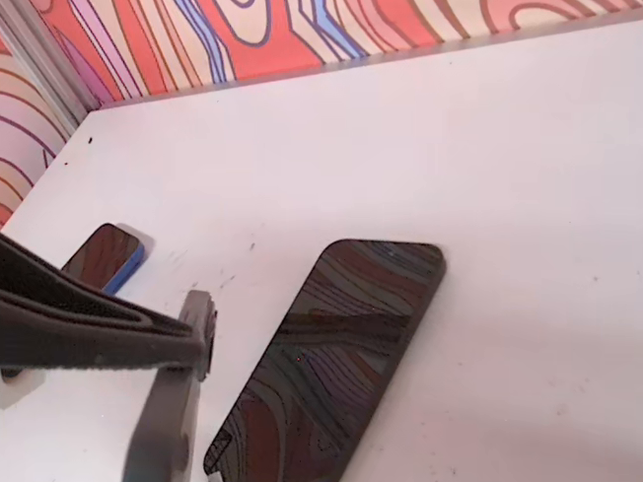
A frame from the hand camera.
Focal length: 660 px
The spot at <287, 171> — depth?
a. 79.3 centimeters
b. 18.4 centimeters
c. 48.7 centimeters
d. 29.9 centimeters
c. 48.7 centimeters
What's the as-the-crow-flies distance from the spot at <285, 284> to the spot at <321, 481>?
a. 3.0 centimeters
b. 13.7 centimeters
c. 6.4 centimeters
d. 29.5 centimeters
b. 13.7 centimeters
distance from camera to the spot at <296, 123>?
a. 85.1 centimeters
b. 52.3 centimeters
b. 52.3 centimeters
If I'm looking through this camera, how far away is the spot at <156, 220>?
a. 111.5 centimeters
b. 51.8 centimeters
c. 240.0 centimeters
b. 51.8 centimeters
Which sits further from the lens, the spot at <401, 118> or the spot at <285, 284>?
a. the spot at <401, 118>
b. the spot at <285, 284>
a. the spot at <401, 118>
